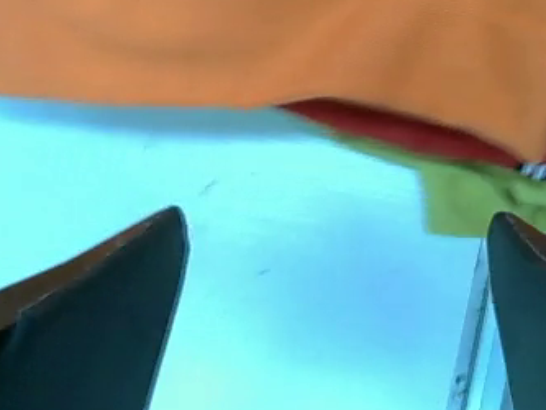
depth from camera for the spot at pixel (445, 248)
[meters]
~0.380 meters
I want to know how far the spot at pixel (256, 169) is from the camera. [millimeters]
~394 millimeters
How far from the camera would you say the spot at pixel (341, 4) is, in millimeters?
~264 millimeters
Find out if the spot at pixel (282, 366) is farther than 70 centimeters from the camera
no
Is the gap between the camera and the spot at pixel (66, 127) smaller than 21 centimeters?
no
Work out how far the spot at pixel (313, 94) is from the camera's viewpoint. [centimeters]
~27.6 centimeters
